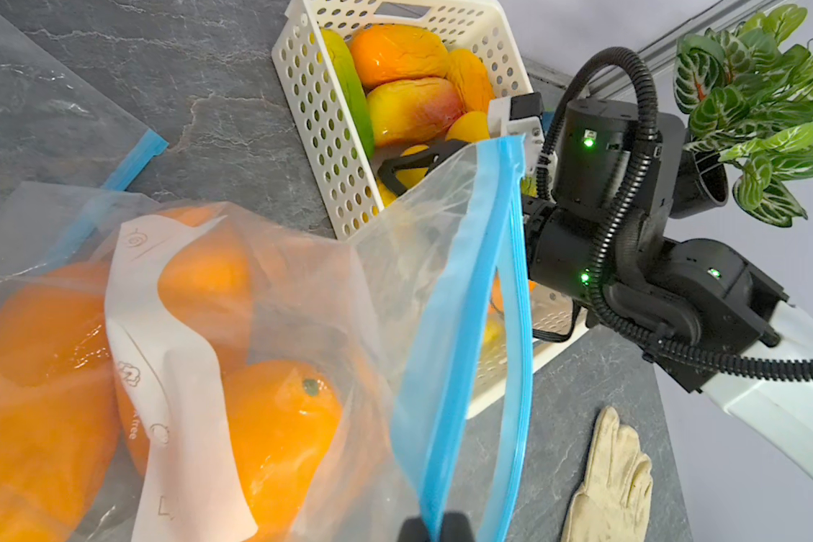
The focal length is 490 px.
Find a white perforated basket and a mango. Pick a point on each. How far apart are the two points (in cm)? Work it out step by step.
White perforated basket: at (341, 0), depth ≈ 40.1 cm
Mango: at (394, 51), depth ≈ 43.2 cm
Offset across the image ≈ 5.0 cm
Depth offset = 43.2 - 40.1 = 3.1 cm
Total distance = √(offset across the image² + depth offset²) = √(5.0² + 3.1²) = 5.9 cm
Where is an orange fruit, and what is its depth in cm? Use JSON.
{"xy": [15, 447], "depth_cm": 20.2}
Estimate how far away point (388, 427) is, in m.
0.09
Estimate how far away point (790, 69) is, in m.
0.44
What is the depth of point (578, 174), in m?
0.27
